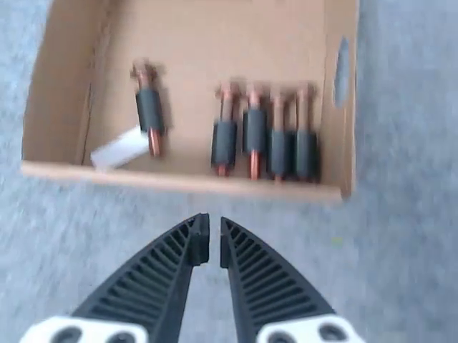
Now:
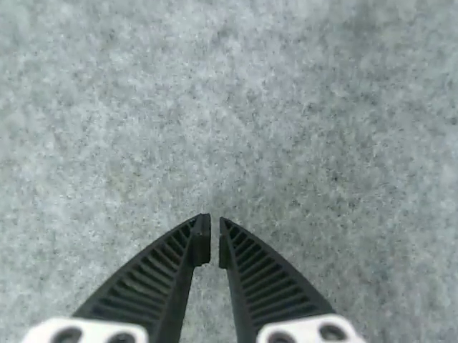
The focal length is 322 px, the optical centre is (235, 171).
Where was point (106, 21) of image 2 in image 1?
out of view
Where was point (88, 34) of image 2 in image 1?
out of view
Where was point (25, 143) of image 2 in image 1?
out of view
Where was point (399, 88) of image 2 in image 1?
out of view
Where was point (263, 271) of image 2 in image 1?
on the gripper
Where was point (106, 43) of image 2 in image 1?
out of view
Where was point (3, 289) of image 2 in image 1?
out of view
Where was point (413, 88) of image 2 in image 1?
out of view
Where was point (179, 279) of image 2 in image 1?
on the gripper
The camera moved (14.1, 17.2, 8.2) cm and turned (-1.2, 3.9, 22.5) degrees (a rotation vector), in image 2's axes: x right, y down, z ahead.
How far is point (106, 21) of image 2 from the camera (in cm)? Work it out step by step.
In image 1: out of view, so can't triangulate
Estimated depth ≈ 15.0 cm
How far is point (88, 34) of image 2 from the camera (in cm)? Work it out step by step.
In image 1: out of view, so can't triangulate
Estimated depth ≈ 14.9 cm
